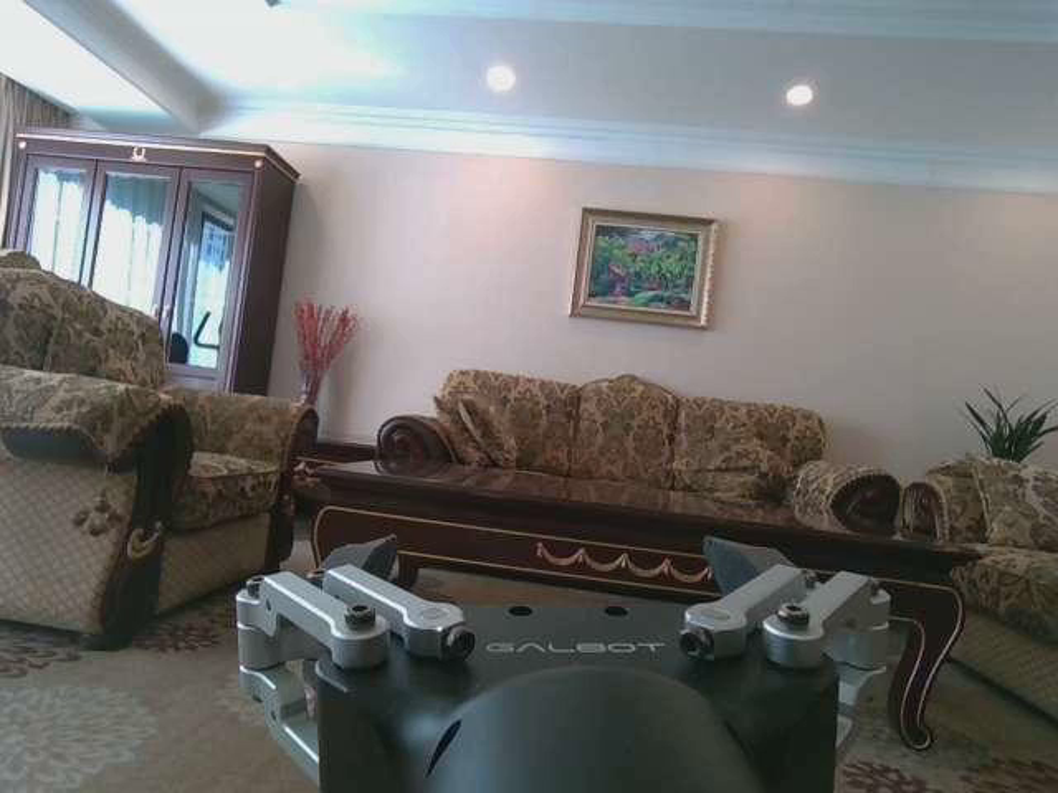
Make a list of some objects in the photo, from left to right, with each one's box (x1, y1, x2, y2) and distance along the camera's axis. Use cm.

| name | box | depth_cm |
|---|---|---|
| floral patterned sofa | [0, 251, 316, 646] | 162.3 |
| beige floral carpet | [0, 572, 1058, 793] | 134.0 |
| floral patterned cushion | [0, 365, 180, 464] | 147.8 |
| dark wooden cabinet | [5, 129, 299, 393] | 364.2 |
| floral patterned cushion | [41, 283, 165, 388] | 214.7 |
| floral patterned cushion | [164, 387, 312, 468] | 240.6 |
| floral patterned cushion | [172, 451, 279, 532] | 190.8 |
| floral patterned sofa | [379, 370, 899, 534] | 342.5 |
| floral patterned cushion | [438, 370, 579, 476] | 345.8 |
| floral patterned cushion | [458, 396, 517, 469] | 302.4 |
| framed colorful painting | [570, 208, 717, 329] | 377.1 |
| floral patterned cushion | [570, 375, 679, 487] | 343.5 |
| floral patterned cushion | [673, 398, 825, 499] | 322.9 |
| floral patterned cushion | [790, 461, 901, 535] | 274.3 |
| floral patterned sofa | [903, 456, 1058, 719] | 221.1 |
| floral patterned cushion | [952, 545, 1058, 643] | 188.4 |
| green potted plant | [964, 388, 1058, 463] | 326.2 |
| floral patterned cushion | [972, 458, 1058, 552] | 221.2 |

